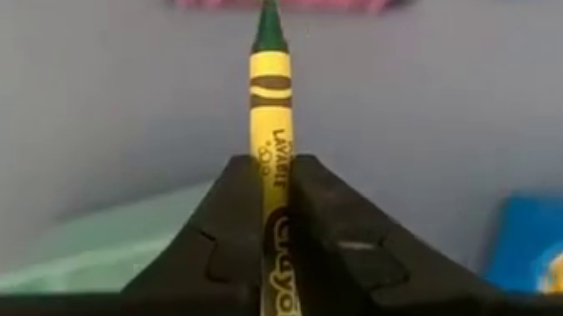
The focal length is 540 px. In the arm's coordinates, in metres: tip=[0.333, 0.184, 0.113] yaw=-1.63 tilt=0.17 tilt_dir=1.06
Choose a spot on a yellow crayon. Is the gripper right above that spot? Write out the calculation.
Yellow crayon: at (269, 114)
Going straight down, the gripper lands at: (299, 62)
Offset right in the image ≈ -0.002 m
Offset up in the image ≈ 0.018 m, ignoring height (the point only appears below the landing spot because of the viewpoint)
Image right, in the arm's axes = (cos(yaw), sin(yaw)) = (cos(-1.63), sin(-1.63)) = (-0.059, -0.998)
Image up, in the arm's axes = (-sin(yaw), cos(yaw)) = (0.998, -0.059)
Move = offset right × image right + offset up × image up = -0.002 × (-0.059, -0.998) + 0.018 × (0.998, -0.059) = (0.018, 0.001) m
Goal = tip + move = (0.333, 0.184) + (0.018, 0.001) = (0.351, 0.185) m
Distance to move = √(0.018² + 0.001²) = 0.018 m
Lined up (within 0.02 m)? 0.018 < 0.02, so yes
